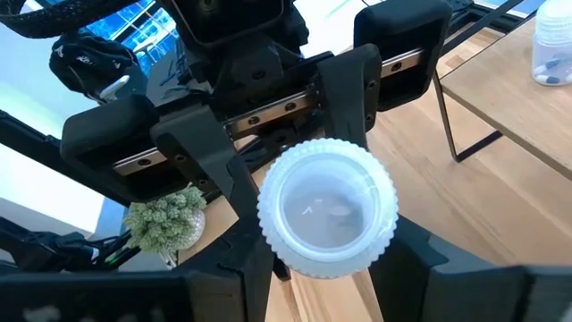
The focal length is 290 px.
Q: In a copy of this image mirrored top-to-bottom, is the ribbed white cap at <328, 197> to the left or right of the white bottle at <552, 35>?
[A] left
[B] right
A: [A] left
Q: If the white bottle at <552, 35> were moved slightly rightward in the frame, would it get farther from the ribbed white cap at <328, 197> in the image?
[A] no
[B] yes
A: [B] yes
